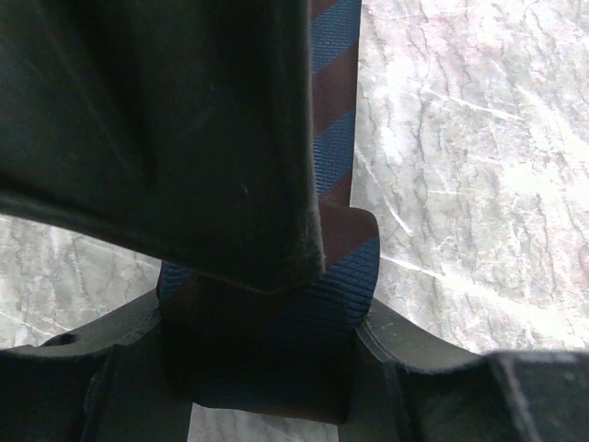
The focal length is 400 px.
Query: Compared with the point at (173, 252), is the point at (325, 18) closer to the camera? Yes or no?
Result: No
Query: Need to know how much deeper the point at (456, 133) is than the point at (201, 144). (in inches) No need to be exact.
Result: 5
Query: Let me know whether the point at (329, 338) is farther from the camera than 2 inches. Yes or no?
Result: Yes
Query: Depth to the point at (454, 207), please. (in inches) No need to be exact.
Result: 6
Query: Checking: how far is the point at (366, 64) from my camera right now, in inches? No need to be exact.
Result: 7
